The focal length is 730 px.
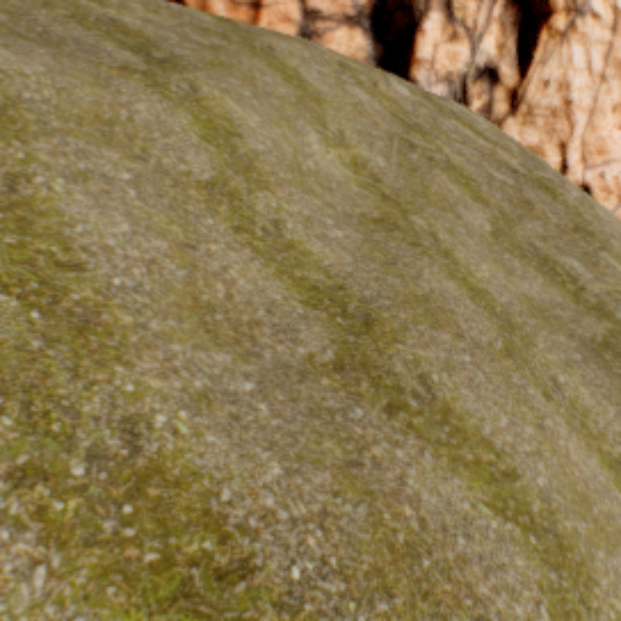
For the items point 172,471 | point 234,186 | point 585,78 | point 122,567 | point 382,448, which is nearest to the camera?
point 122,567

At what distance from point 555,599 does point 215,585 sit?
8.89 ft

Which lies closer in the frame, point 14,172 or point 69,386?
point 69,386

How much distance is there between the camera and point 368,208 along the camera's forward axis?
11.5 meters

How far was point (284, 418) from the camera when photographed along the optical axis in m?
6.11

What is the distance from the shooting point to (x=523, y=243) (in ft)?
44.6

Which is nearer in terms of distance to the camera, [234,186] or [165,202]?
[165,202]

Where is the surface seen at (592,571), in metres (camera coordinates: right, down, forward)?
(2.48, 2.29, 6.17)

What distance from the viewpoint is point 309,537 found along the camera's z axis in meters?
5.01

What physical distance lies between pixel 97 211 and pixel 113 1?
8.51 m

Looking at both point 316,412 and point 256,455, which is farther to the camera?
point 316,412

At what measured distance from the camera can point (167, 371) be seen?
607 centimetres

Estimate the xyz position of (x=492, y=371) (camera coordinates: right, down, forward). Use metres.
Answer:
(2.19, 0.71, 8.53)

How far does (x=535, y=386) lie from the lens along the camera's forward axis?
8.88 metres

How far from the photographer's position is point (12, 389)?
5109 mm

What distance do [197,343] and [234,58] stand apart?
8643 millimetres

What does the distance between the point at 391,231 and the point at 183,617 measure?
298 inches

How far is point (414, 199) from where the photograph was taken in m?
12.6

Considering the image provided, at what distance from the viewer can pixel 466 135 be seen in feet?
59.0

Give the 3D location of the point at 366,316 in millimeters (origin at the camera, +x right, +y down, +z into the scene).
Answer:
(673, 47, 8276)

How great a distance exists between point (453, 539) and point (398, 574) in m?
0.74

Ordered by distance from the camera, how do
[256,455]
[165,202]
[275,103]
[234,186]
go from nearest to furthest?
[256,455], [165,202], [234,186], [275,103]

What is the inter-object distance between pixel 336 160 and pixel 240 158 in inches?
108
